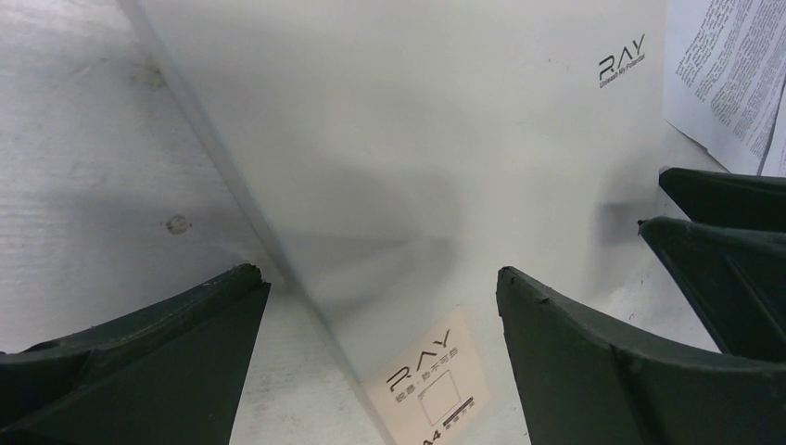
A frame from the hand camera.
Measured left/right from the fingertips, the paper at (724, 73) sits 227 mm right.
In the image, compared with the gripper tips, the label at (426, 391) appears lower.
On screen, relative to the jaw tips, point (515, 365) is lower.
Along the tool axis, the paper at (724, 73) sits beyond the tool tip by 170 mm.
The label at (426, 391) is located 81 mm from the end effector's fingertips.
